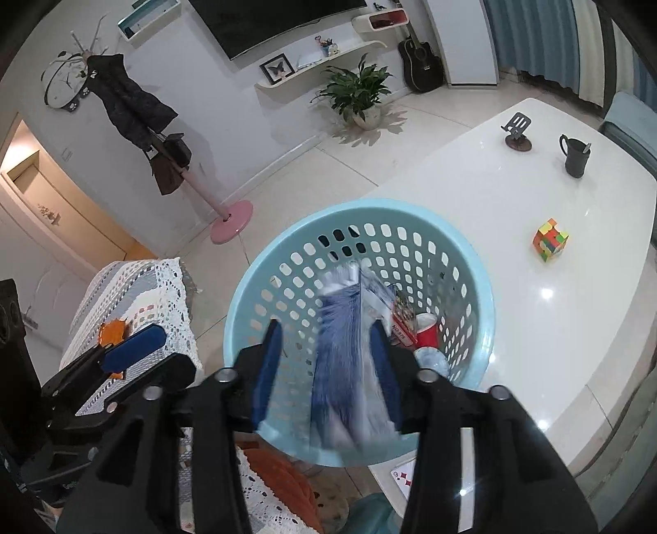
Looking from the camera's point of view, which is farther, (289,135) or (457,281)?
(289,135)

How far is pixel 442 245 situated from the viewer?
23.0cm

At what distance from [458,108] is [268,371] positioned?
6.598 feet

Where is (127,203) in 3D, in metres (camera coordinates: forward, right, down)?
(1.352, -1.443, -0.454)

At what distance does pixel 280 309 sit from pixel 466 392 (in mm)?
282

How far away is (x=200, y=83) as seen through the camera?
111.5cm

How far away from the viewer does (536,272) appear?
1.200 feet

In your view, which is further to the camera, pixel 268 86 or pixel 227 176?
pixel 227 176

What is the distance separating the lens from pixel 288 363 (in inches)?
12.50

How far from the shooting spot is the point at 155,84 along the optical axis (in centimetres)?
96.2

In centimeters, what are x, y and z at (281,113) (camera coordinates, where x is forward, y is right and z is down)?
(150.2, -32.3, -106.0)

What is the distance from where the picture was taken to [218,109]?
50.77 inches

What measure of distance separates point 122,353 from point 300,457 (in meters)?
0.16

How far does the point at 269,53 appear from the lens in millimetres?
1170

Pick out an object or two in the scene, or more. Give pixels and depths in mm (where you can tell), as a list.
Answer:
- colour cube (550,240)
- white table (513,206): 457 mm
- light blue basket (246,304): 285 mm
- dark mug (574,156)
- phone stand (518,134): 502 mm
- orange wrapper (113,331)

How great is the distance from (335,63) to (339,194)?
3.457 ft

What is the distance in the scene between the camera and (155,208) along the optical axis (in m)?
1.50

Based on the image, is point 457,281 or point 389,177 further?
point 389,177
